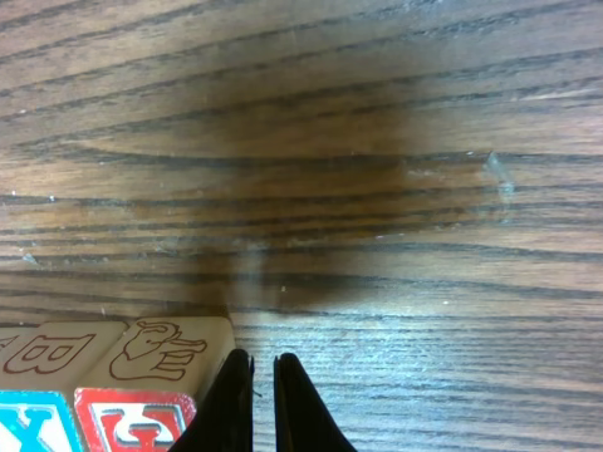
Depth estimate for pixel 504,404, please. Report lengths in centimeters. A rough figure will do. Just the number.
11

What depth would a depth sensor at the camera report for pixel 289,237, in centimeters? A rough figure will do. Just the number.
10

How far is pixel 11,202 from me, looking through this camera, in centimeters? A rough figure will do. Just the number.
11

